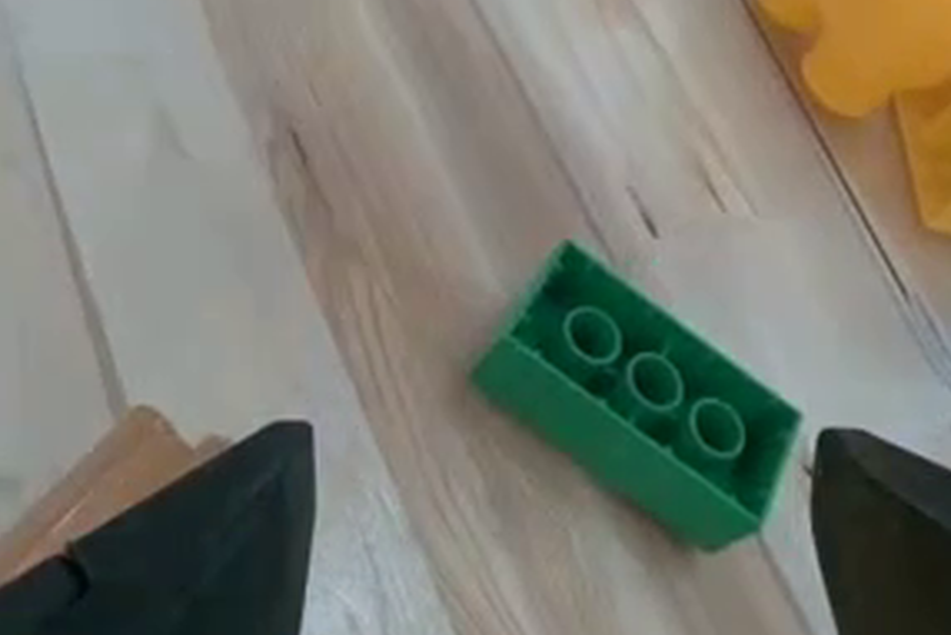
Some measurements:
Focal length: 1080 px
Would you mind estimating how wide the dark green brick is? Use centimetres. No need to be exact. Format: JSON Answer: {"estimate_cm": 4}
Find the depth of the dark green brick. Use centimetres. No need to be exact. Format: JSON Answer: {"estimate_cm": 21}
